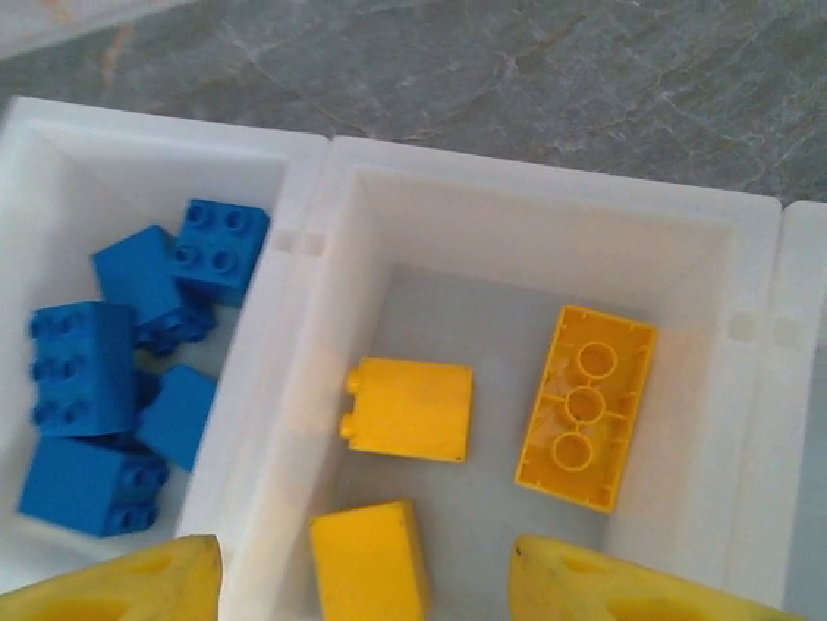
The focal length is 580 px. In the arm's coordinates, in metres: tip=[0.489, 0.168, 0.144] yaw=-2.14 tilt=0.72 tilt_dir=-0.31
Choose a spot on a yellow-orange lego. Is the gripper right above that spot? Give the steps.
Yellow-orange lego: pixel (584, 417)
Going straight down, the gripper lands at: (440, 519)
Offset right in the picture ≈ 0.051 m
Offset up in the picture ≈ 0.034 m
Picture right, in the arm's axes = (cos(yaw), sin(yaw)) = (cos(-2.14), sin(-2.14)) = (-0.539, -0.842)
Picture up, in the arm's axes = (-sin(yaw), cos(yaw)) = (0.842, -0.539)
Move = offset right × picture right + offset up × picture up = 0.051 × (-0.539, -0.842) + 0.034 × (0.842, -0.539) = (0.001, -0.061) m
Target = tip + move = (0.489, 0.168) + (0.001, -0.061) = (0.490, 0.107) m
Length of the move = √(0.001² + (-0.061)²) = 0.061 m
Lined up (within 0.02 m)? 0.061 ≥ 0.02, so no
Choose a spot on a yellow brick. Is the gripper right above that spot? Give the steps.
Yellow brick: pixel (411, 411)
Going straight down, the gripper lands at: (440, 519)
Offset right in the picture ≈ -0.007 m
Offset up in the picture ≈ 0.036 m
Picture right, in the arm's axes = (cos(yaw), sin(yaw)) = (cos(-2.14), sin(-2.14)) = (-0.539, -0.842)
Picture up, in the arm's axes = (-sin(yaw), cos(yaw)) = (0.842, -0.539)
Move = offset right × picture right + offset up × picture up = -0.007 × (-0.539, -0.842) + 0.036 × (0.842, -0.539) = (0.034, -0.014) m
Target = tip + move = (0.489, 0.168) + (0.034, -0.014) = (0.523, 0.154) m
Length of the move = √(0.034² + (-0.014)²) = 0.037 m
Lined up (within 0.02 m)? 0.037 ≥ 0.02, so no
